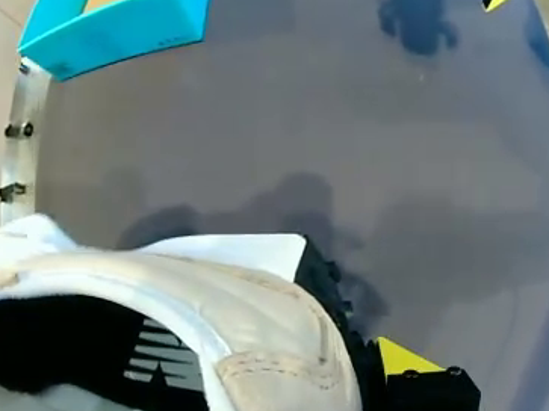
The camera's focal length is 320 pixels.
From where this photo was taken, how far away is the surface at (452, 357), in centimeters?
about 37.2 centimeters
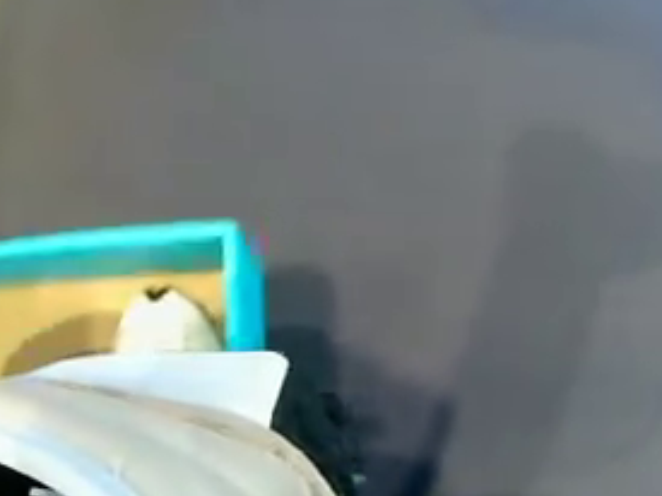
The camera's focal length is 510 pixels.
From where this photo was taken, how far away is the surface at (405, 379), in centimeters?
about 42.9 centimeters
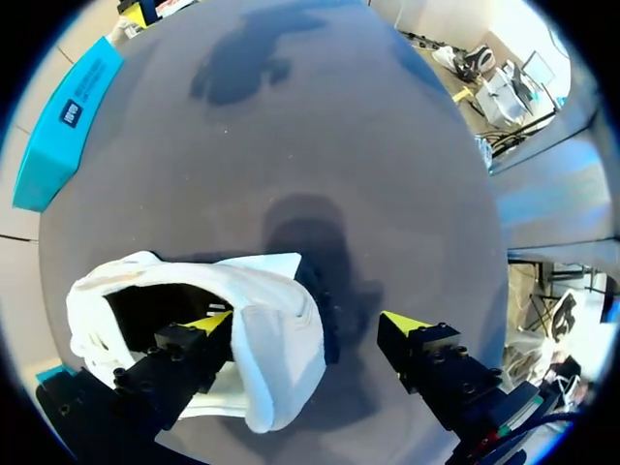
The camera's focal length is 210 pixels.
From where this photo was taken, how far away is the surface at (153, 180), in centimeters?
about 17.1 centimeters
